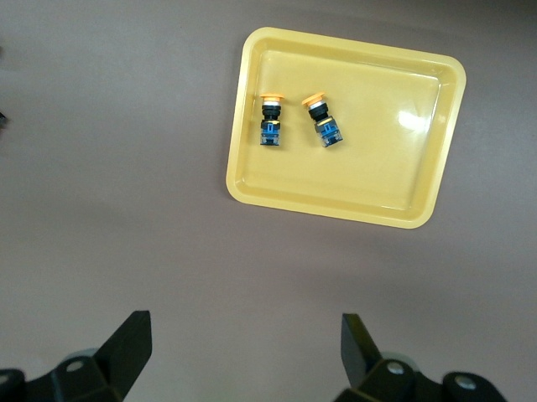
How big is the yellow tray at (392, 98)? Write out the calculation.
True size ≈ 33.2 cm
Edges: (235, 111), (449, 146)
Apparent size = √((449 - 235)² + (146 - 111)²) = 217 px
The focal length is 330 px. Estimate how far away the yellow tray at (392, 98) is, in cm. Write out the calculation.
Distance = focal length · true size / apparent size = 330 · 33.2 / 217 = 50.5 cm
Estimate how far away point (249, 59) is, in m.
0.478
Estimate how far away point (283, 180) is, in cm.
53.8
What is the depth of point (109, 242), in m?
0.569
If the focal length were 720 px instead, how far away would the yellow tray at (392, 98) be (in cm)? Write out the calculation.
Distance = focal length · true size / apparent size = 720 · 33.2 / 217 = 110.2 cm
